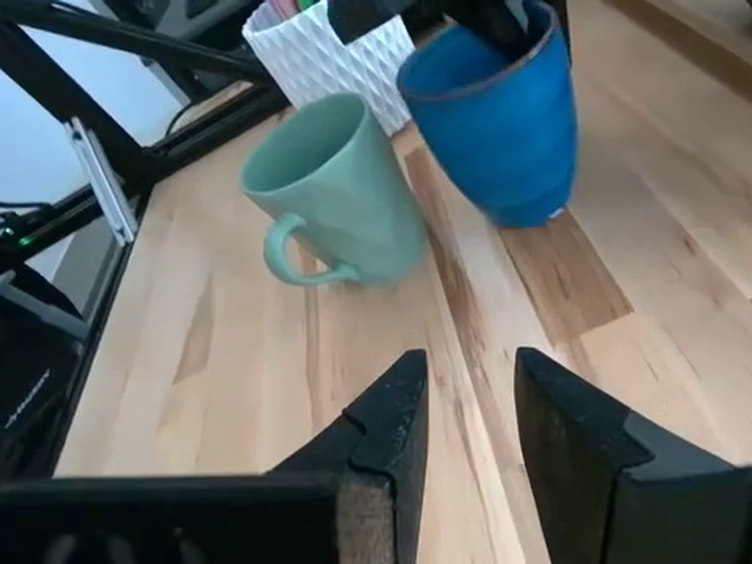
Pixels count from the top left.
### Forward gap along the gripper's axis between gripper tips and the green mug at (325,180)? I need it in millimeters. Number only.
176

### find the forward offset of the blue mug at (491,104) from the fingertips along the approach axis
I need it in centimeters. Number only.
15.4

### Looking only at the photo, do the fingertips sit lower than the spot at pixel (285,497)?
no

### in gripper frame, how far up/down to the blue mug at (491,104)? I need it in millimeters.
51 up

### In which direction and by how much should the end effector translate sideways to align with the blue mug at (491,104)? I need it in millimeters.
19 to the right

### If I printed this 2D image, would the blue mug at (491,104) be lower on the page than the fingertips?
no

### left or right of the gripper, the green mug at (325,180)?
left

